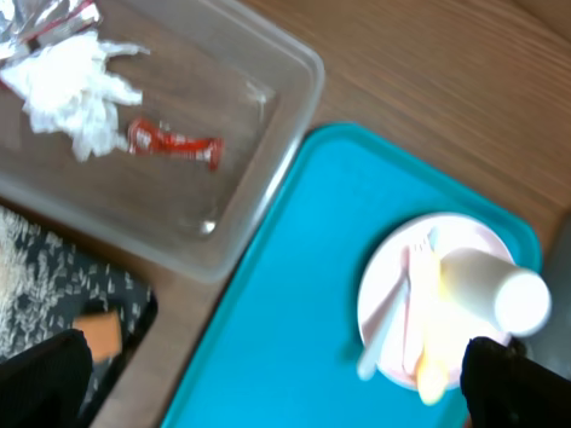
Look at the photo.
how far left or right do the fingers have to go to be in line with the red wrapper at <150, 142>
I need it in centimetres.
10.9 centimetres left or so.
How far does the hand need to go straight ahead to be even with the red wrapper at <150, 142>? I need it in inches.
Approx. 10.1 inches.
